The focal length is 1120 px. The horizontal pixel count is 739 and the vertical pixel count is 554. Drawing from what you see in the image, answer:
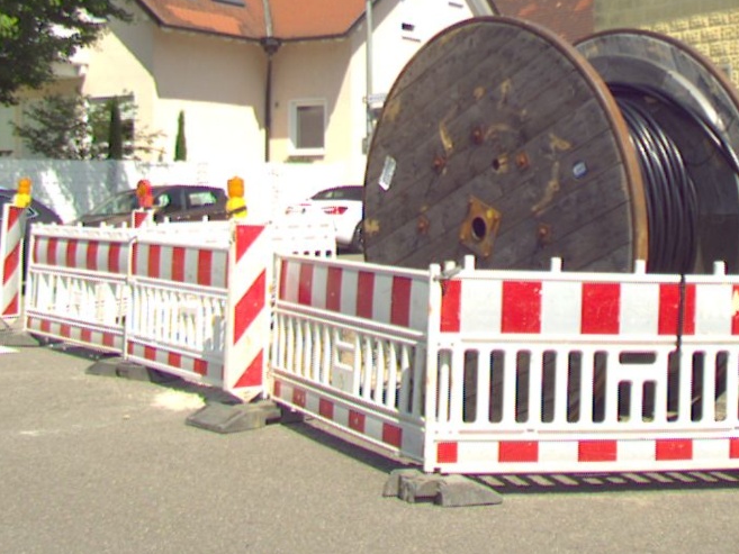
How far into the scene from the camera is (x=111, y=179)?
22301mm

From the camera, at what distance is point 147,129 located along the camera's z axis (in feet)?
86.8

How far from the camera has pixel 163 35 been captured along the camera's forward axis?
26.5 m

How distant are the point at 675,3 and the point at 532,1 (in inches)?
1350

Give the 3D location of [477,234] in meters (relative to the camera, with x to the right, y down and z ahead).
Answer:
(0.65, -0.25, 6.73)

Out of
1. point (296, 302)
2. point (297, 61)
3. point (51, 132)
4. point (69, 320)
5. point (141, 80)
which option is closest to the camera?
point (296, 302)

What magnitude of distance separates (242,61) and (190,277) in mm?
21391

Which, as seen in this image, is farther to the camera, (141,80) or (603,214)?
(141,80)

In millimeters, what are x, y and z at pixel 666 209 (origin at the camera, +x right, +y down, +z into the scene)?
(1632, -360, 6082)

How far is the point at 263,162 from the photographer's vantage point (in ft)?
97.3

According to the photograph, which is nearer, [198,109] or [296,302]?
[296,302]

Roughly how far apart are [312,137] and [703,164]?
24.5 m

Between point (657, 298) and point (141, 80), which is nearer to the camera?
point (657, 298)

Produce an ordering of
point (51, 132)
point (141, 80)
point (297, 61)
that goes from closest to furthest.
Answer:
1. point (51, 132)
2. point (141, 80)
3. point (297, 61)

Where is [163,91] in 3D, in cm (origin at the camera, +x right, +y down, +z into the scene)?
(-488, -431, 2665)

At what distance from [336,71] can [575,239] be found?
22.9 m

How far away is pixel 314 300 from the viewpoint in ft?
22.1

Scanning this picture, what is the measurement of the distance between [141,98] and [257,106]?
3692mm

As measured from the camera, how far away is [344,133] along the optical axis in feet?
92.3

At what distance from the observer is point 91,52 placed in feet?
90.4

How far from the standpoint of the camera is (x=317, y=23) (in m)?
28.2

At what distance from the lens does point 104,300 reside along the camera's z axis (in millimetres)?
9503

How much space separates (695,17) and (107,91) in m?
15.3
